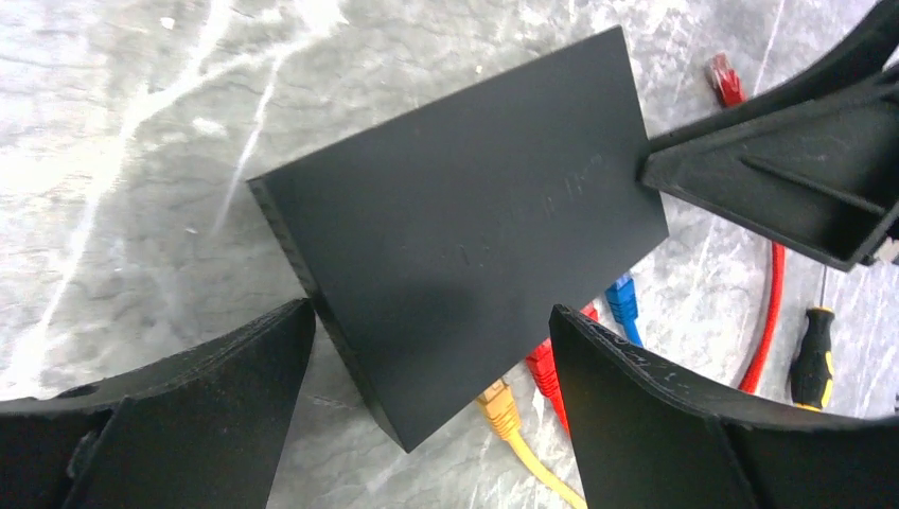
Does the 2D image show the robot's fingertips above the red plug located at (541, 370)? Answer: Yes.
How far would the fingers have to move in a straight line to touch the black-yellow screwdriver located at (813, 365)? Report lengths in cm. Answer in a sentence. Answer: Measured at the fingertips, my distance to the black-yellow screwdriver located at (813, 365) is 36 cm.
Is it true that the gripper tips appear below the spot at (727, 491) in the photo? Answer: No.
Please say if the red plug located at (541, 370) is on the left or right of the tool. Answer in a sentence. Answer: From the hand's current position, the red plug located at (541, 370) is to the right.
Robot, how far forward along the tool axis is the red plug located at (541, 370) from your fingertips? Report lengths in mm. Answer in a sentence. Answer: Depth-wise, along the approach, the red plug located at (541, 370) lies in front of the fingers by 9 mm.
